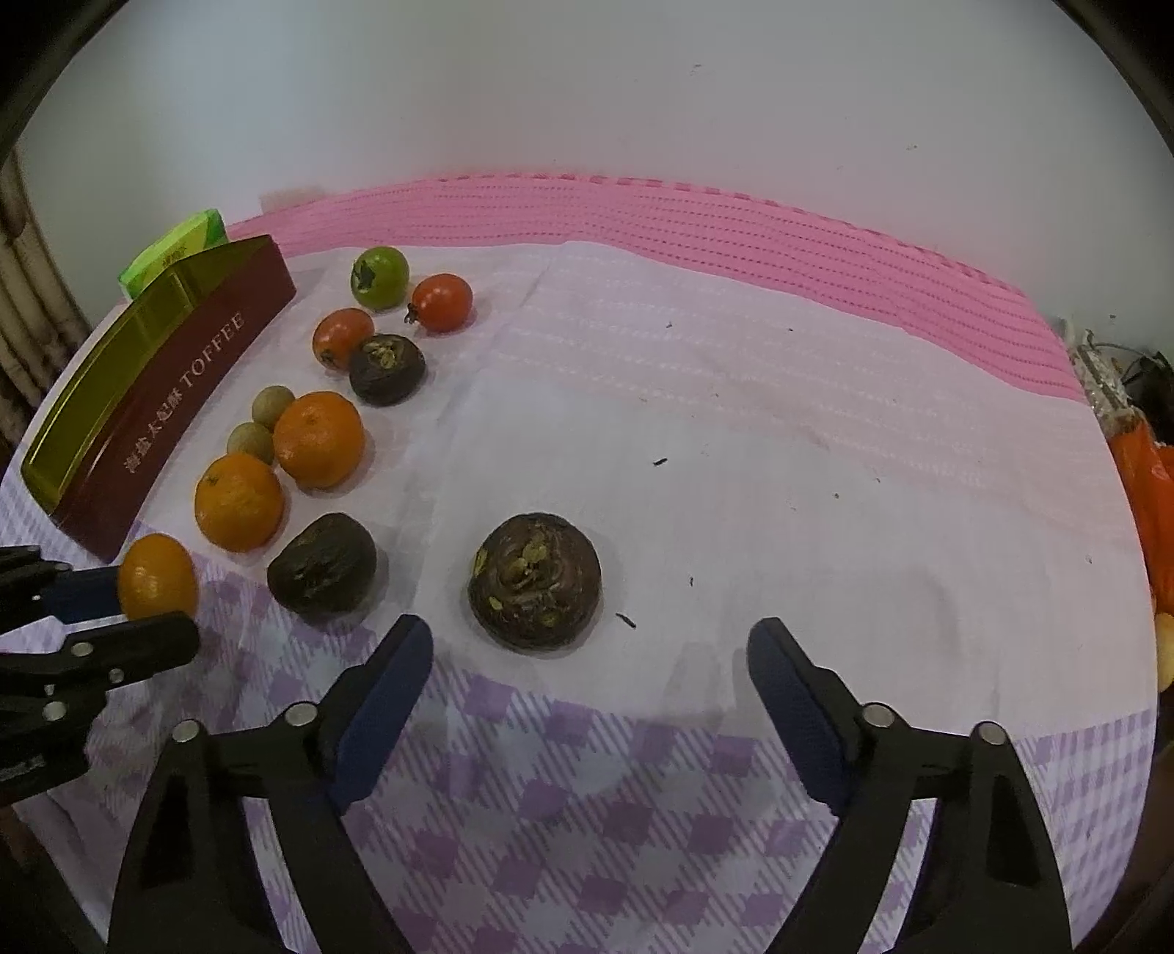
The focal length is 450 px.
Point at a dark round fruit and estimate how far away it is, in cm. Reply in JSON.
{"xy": [536, 571], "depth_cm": 12.5}
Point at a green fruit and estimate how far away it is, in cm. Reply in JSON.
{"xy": [381, 269], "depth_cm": 20.8}
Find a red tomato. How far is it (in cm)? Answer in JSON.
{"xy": [442, 299], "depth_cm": 20.0}
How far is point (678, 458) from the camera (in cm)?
17.4
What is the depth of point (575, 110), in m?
0.29
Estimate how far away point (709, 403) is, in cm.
19.0
